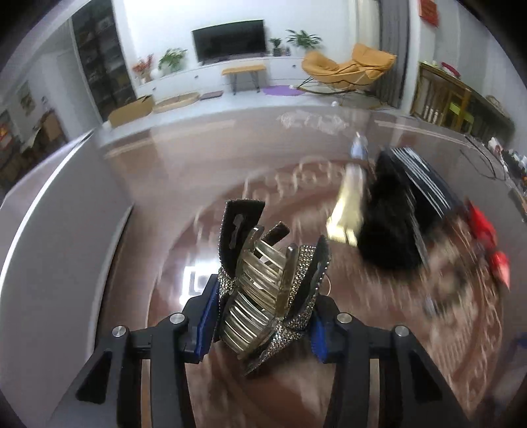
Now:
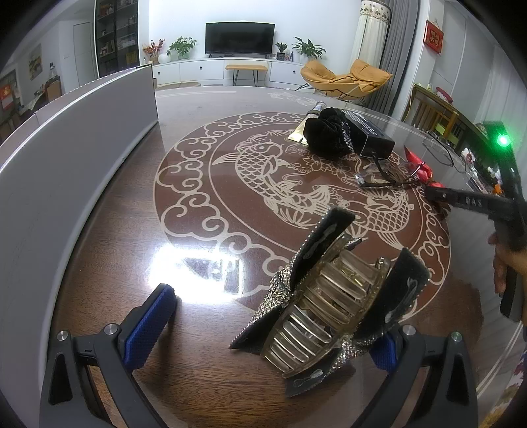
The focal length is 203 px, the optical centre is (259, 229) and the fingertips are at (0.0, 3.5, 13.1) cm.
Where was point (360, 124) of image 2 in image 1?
[422, 183]
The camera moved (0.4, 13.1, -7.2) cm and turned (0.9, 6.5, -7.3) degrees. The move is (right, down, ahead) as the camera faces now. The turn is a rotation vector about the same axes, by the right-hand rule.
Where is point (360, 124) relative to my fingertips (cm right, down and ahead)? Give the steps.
In image 1: (422, 183)
Lens distortion: too large to triangulate
Depth by eye ≈ 23.8 cm
Right of the camera ≈ 14.6 cm
Down from the camera ≈ -15.1 cm
From the fingertips = (right, down, depth) − fingertips = (14.6, -15.1, 23.8) − (0.0, 3.5, 13.1) = (14.6, -18.6, 10.7) cm
If I closed now, would that point be between the fingertips? no
